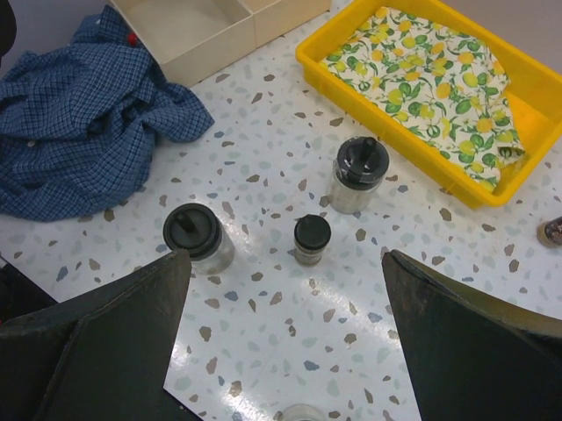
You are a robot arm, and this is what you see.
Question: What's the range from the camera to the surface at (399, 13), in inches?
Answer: approx. 23.2 in

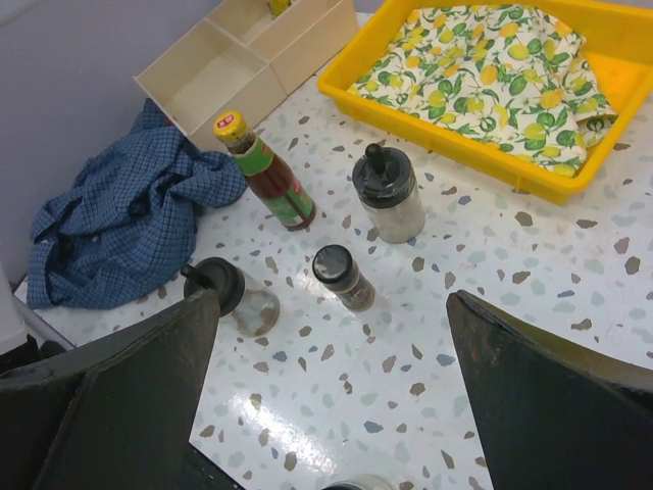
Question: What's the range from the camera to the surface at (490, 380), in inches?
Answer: approx. 4.3 in

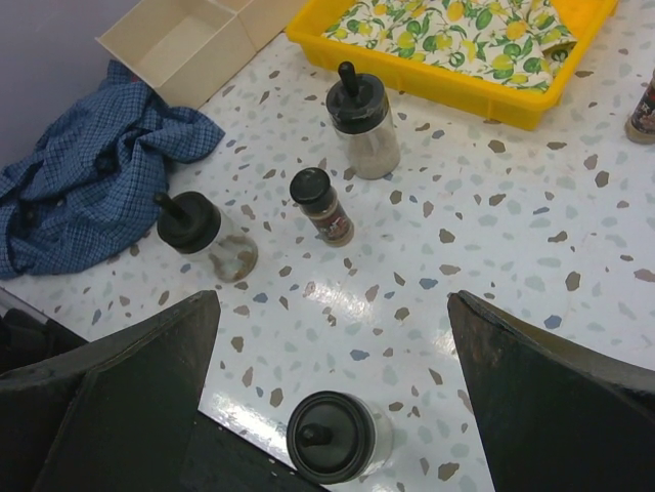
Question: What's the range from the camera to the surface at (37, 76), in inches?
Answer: approx. 25.9 in

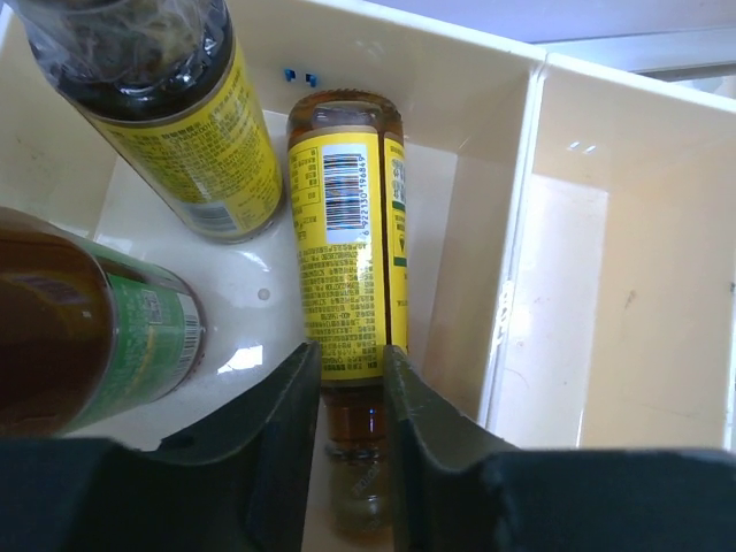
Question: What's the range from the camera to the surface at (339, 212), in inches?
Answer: approx. 5.6 in

